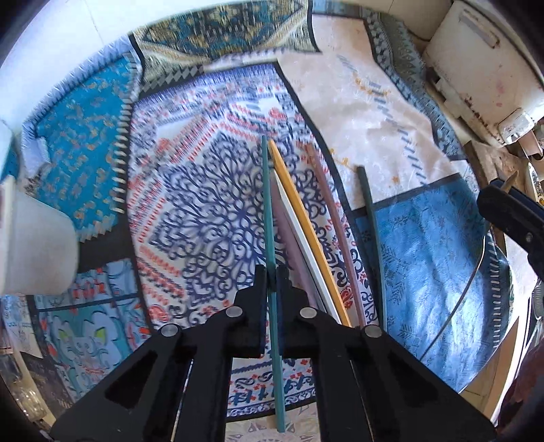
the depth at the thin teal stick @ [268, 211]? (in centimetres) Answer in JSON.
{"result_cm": 13.8}

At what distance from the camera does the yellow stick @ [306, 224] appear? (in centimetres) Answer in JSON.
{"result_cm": 14.3}

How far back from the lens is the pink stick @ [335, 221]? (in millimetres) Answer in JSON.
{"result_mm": 149}

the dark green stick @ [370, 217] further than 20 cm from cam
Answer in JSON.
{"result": false}

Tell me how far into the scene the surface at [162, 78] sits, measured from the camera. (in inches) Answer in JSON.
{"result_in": 7.1}

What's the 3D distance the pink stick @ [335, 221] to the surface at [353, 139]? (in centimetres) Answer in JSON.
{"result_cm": 8.2}

